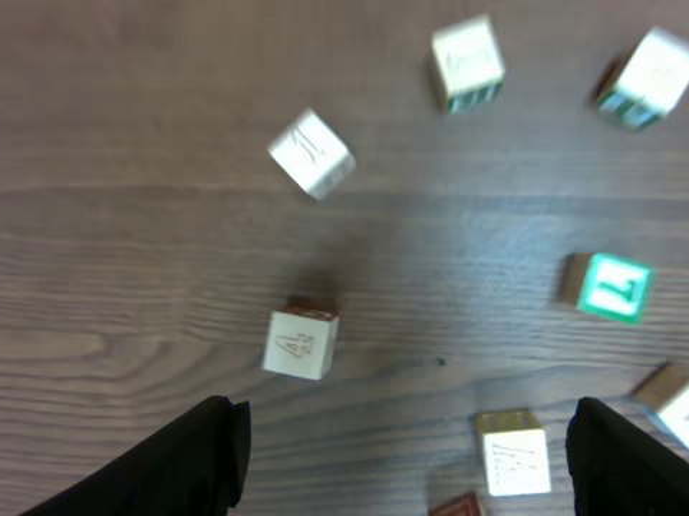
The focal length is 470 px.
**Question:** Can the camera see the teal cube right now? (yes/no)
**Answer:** Yes

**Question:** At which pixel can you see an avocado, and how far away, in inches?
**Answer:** Not in frame

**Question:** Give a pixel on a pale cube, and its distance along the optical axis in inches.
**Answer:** column 300, row 344, 9 inches

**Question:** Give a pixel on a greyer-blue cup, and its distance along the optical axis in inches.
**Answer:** Greyer-blue cup not found

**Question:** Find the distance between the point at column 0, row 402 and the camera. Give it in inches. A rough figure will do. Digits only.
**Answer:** 12

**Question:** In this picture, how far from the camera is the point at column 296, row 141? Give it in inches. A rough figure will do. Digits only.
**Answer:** 9

